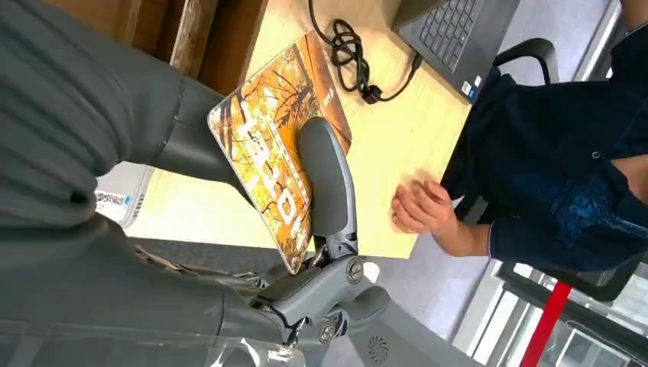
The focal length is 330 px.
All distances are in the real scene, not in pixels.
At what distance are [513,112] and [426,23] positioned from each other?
0.403 m

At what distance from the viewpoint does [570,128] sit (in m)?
0.626

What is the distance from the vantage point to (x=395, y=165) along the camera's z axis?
507 mm

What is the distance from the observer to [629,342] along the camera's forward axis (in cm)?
231.4

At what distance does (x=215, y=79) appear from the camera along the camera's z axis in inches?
7.99

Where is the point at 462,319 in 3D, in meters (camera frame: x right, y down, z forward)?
(1.217, 1.184, 2.916)

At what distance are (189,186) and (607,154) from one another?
2.251ft

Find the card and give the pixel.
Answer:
[277,146]

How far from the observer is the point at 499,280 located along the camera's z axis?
290.3 cm

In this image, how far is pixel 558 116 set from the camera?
2.125ft

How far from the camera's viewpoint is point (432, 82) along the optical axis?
1.642 ft

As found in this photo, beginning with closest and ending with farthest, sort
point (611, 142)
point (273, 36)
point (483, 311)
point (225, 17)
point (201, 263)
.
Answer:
1. point (225, 17)
2. point (273, 36)
3. point (611, 142)
4. point (201, 263)
5. point (483, 311)

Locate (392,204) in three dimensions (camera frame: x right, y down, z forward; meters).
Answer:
(0.108, 0.030, 0.536)

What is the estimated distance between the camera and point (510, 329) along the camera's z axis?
3393 mm

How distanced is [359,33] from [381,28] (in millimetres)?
38

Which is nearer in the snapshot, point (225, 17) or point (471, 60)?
point (225, 17)

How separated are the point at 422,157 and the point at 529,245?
317 mm

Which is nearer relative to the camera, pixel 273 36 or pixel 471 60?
pixel 273 36
